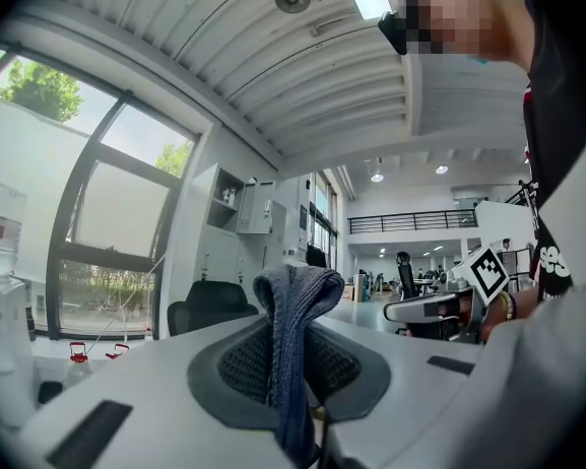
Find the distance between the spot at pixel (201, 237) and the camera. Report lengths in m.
0.87 metres

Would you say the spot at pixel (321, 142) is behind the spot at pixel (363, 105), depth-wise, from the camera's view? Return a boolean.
true

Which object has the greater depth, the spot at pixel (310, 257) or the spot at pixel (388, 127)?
the spot at pixel (310, 257)

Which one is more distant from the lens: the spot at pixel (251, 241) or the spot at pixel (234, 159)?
the spot at pixel (234, 159)

